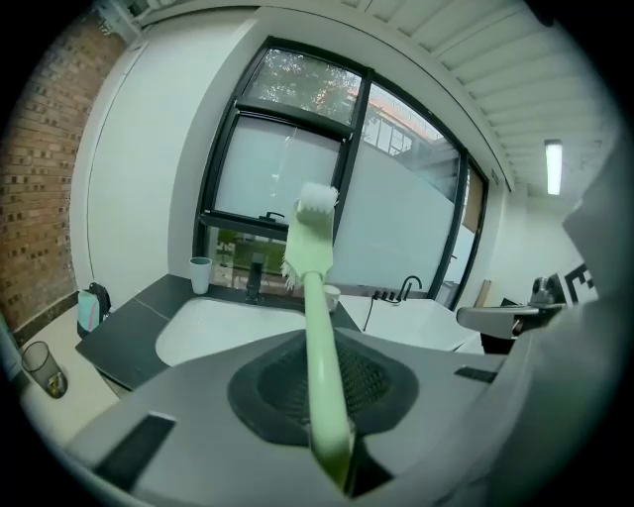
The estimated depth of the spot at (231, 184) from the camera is 1.4 m.
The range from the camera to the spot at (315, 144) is 1.4 m.
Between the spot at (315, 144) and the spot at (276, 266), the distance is 1.5 m.
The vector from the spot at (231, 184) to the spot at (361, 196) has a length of 1.5 m.
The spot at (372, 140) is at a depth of 1.6 m.
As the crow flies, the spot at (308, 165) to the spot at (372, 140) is 1.0 m.
